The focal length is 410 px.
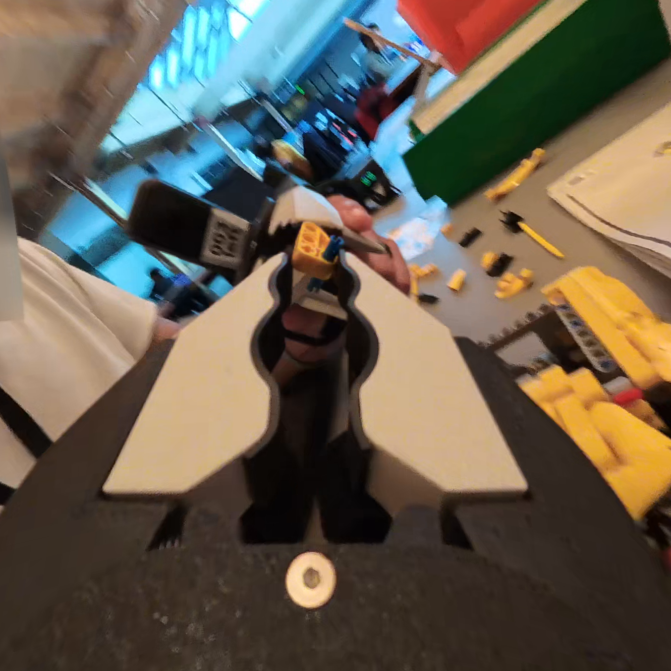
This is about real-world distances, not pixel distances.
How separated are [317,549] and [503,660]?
0.023m

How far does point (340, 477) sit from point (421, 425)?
255 mm

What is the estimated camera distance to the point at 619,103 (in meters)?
0.413

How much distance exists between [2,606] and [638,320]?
8.64 inches

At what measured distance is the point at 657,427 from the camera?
15.8cm

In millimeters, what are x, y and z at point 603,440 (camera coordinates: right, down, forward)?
(84, 31, 135)

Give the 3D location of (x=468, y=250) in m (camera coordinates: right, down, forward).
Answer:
(0.140, -0.093, 0.428)

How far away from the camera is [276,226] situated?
8.59 inches

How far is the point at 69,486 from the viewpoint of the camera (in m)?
0.065

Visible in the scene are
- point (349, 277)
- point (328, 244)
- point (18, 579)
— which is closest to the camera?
point (18, 579)

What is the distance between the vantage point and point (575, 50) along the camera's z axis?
15.80 inches

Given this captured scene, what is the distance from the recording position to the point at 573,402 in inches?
5.90

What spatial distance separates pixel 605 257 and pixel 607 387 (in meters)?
0.159

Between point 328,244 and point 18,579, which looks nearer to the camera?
point 18,579

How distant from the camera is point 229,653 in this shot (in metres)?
0.047

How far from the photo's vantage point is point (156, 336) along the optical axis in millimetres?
481

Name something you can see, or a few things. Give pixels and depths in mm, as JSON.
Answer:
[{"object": "partly built yellow car model", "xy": [609, 345], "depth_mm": 179}, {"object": "green bin", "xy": [542, 108], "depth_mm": 443}]
